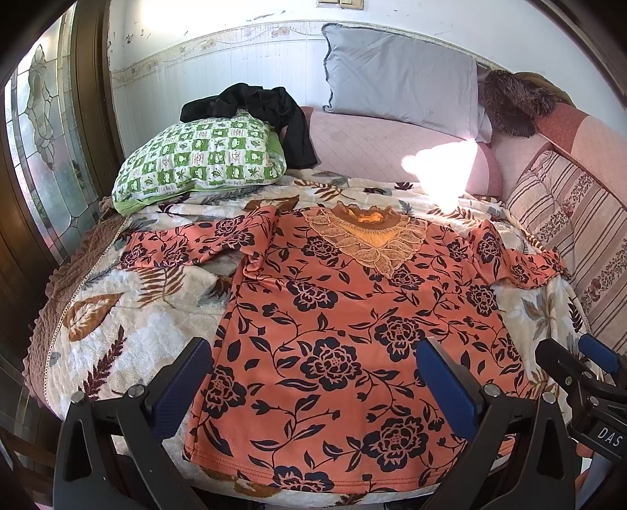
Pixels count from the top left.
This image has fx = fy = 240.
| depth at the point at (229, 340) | 0.306m |
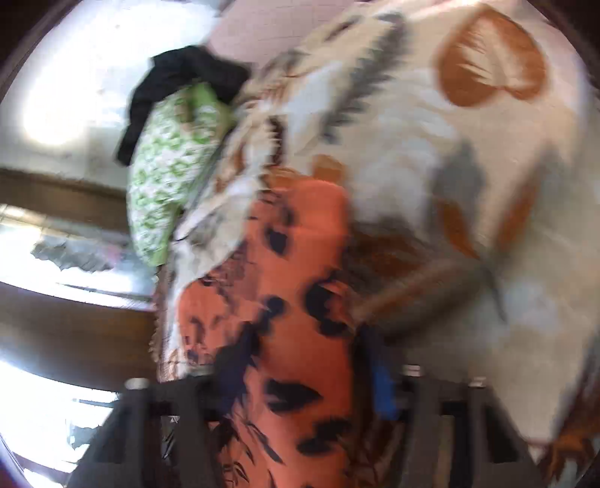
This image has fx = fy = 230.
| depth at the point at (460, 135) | 0.101m |
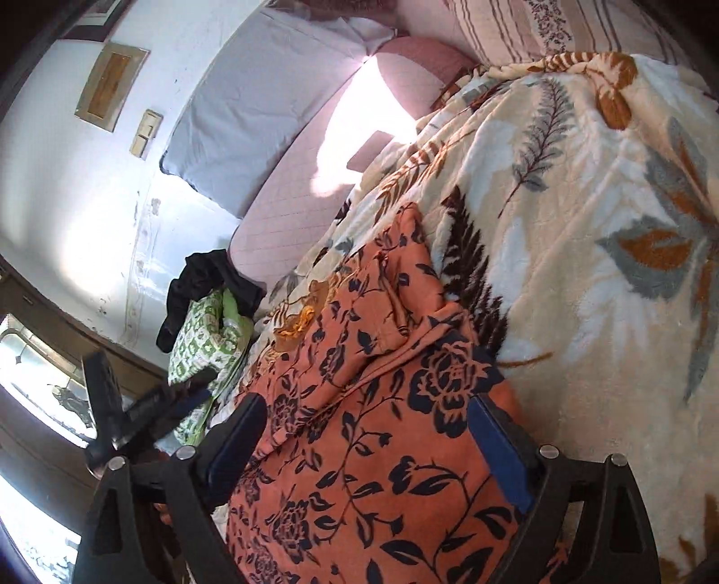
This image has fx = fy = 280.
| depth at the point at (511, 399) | 0.130m |
